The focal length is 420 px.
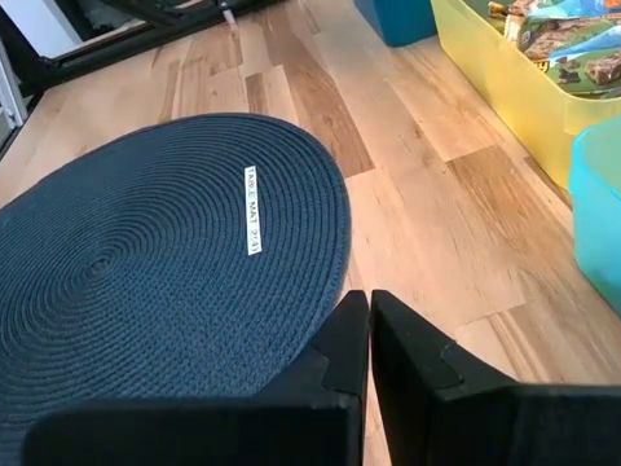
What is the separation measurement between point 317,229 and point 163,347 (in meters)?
0.116

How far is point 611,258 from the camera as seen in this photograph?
17.8 cm

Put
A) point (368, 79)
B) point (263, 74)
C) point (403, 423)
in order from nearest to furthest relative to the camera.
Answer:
point (403, 423), point (368, 79), point (263, 74)

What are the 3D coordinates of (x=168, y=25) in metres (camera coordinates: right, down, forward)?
(-0.199, -0.292, 0.616)

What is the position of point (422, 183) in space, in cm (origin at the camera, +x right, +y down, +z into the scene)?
(7.3, -3.3, 28.5)

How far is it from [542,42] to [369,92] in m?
0.137

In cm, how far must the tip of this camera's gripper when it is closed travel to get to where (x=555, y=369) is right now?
12.5

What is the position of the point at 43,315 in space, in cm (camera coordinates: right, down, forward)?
(-18.4, 5.7, 30.2)

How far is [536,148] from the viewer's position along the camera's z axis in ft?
0.857

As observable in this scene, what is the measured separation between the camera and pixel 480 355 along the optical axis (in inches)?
7.76

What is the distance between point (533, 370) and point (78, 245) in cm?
32.6

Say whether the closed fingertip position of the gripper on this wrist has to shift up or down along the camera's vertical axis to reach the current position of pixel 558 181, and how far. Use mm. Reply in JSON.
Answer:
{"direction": "up", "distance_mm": 48}

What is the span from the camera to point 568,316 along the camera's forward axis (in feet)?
0.647

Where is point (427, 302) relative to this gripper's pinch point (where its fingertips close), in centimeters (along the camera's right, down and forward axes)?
(4.7, 1.7, 11.5)

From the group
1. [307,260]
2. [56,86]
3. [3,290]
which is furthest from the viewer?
[56,86]

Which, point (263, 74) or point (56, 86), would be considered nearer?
point (263, 74)

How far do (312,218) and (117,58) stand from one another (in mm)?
493

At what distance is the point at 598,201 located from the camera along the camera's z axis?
0.170 meters

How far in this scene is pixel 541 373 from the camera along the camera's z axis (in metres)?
0.184

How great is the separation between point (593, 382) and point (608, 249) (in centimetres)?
5.6

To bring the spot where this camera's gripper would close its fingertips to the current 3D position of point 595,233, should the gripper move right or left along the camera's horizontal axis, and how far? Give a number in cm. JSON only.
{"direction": "right", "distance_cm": 10.9}

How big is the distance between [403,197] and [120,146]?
30.4 centimetres

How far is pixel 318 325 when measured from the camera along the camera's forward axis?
0.232m

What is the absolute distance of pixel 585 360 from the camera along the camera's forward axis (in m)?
0.182

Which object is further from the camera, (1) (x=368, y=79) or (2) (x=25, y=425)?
(1) (x=368, y=79)

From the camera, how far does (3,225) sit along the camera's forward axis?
404mm

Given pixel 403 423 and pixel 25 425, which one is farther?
pixel 25 425
